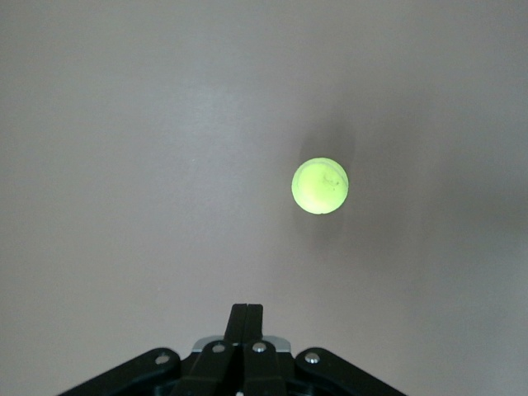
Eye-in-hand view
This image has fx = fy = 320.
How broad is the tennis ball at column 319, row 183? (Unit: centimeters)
~6.2 centimeters
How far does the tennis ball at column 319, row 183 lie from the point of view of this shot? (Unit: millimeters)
~354 millimeters
